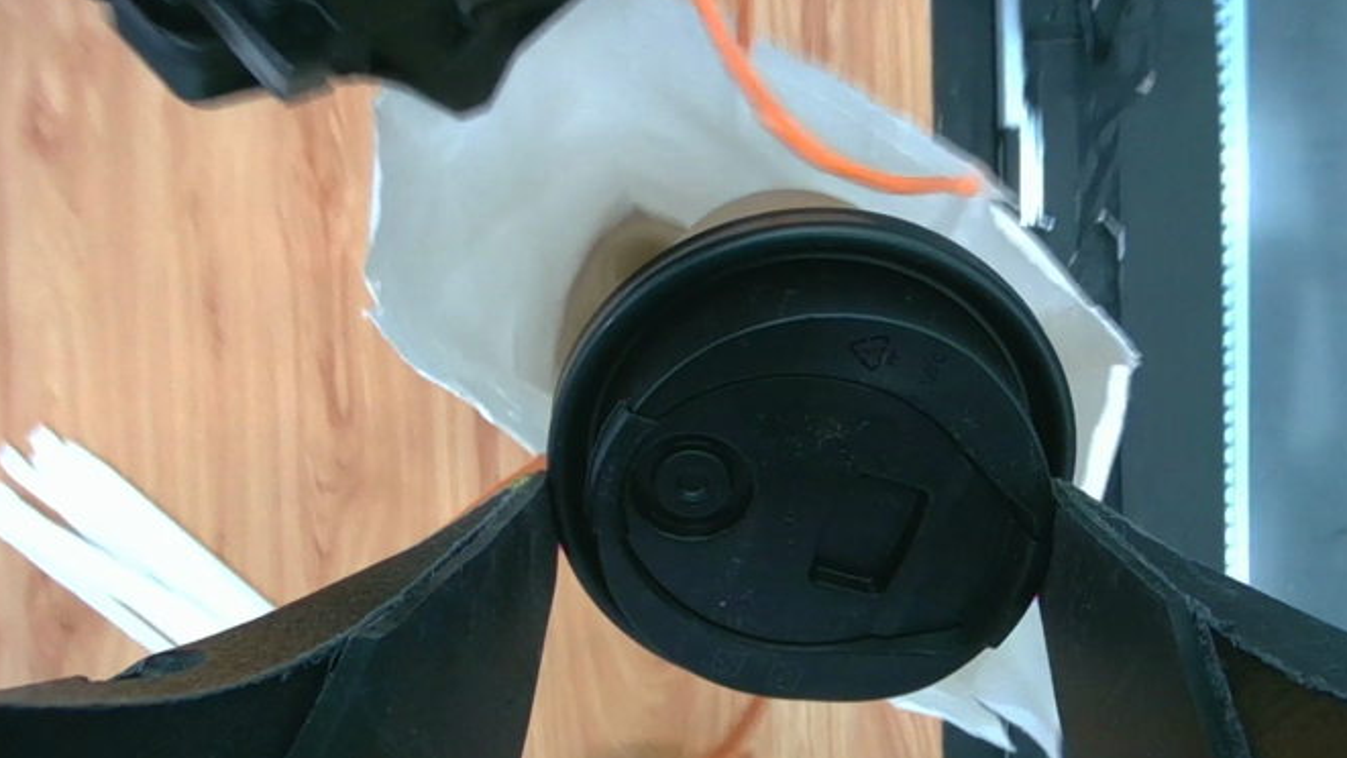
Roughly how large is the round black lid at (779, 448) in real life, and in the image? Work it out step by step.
Actual size ~ 7.8 cm
Opposite edges: (552, 411), (1053, 494)
Size in pixels = sqrt((1053 - 552)**2 + (494 - 411)**2) = 508 px
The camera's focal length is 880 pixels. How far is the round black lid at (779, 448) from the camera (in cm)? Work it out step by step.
Distance = focal length * actual size / size in pixels = 880 * 7.8 / 508 = 13.5 cm
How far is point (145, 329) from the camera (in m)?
0.545
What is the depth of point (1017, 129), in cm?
48.9
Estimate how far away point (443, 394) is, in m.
0.528
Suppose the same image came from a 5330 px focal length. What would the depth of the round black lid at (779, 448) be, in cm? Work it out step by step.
Distance = focal length * actual size / size in pixels = 5330 * 7.8 / 508 = 81.8 cm
